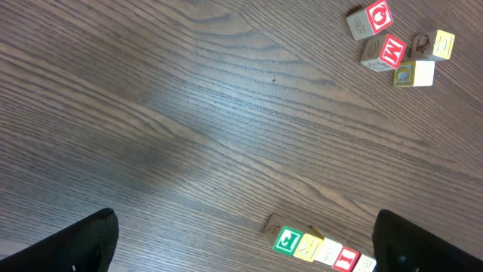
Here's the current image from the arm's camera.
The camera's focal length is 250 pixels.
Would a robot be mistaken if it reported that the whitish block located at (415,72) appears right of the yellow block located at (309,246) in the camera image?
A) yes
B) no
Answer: B)
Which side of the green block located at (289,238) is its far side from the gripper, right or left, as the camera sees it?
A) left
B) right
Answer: B)
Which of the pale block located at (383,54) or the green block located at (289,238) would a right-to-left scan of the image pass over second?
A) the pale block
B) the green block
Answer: B)
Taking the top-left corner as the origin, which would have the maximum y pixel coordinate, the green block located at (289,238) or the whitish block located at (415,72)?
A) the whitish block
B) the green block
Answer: B)
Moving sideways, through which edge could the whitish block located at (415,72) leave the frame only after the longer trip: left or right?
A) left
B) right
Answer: A)
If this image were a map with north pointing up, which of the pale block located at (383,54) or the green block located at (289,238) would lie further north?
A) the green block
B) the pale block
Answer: B)
